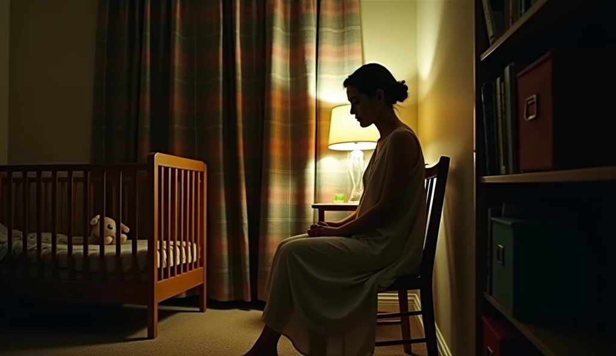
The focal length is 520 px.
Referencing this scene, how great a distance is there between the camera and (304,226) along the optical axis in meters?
3.04

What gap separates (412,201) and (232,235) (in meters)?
1.57

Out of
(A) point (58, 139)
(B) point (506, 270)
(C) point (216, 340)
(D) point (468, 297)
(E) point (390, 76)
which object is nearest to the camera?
(B) point (506, 270)

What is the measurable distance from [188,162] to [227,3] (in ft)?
3.53

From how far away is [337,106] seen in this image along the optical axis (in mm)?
2838

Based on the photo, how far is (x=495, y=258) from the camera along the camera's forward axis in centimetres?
118

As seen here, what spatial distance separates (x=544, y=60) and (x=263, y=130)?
2294mm

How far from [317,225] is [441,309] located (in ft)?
2.26

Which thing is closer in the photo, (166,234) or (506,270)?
(506,270)

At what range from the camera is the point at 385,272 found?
5.69 feet

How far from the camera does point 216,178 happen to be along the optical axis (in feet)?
10.1

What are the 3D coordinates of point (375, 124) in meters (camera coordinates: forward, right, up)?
(1.98, 0.26, 0.21)

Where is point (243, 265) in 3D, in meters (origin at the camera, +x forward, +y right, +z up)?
(3.03, -0.37, -0.51)

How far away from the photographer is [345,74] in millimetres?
3076

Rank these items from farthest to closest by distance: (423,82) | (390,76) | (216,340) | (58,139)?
1. (58,139)
2. (423,82)
3. (216,340)
4. (390,76)

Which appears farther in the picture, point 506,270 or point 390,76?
point 390,76

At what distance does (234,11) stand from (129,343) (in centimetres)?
195

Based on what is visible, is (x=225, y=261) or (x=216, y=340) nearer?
(x=216, y=340)

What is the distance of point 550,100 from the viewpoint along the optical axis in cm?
89

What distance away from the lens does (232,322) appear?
8.94 ft

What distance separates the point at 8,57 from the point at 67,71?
0.43 meters

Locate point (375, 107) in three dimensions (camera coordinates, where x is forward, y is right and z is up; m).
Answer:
(1.93, 0.25, 0.26)

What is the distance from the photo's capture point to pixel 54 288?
8.23 feet
